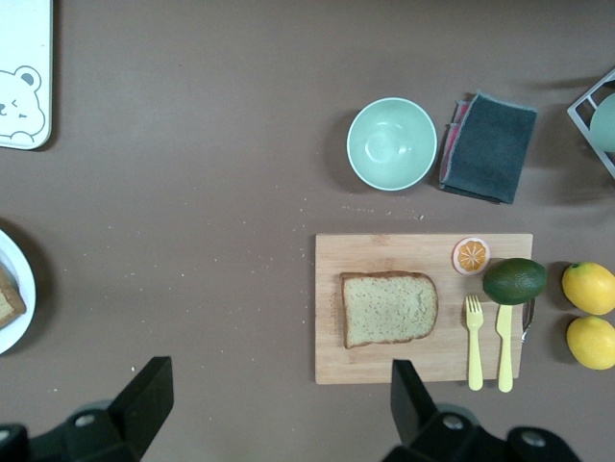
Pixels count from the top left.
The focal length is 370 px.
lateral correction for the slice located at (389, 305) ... Right
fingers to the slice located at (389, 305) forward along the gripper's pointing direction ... 37.4 centimetres
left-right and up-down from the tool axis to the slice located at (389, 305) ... 13.2 centimetres to the right, then 9.1 centimetres down
